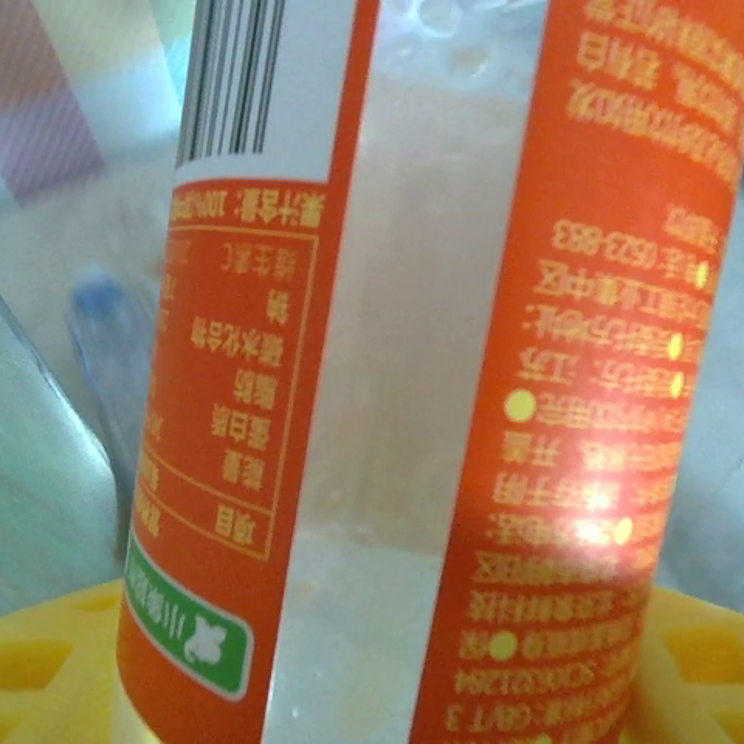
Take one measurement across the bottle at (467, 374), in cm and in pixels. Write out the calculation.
Actual span ~ 5.2 cm
Endpoints: (158, 335), (689, 402)
Span in the image = sqrt((689 - 158)**2 + (402 - 335)**2) = 535 px
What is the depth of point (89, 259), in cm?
52.3
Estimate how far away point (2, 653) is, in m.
0.07
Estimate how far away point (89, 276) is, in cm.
51.2
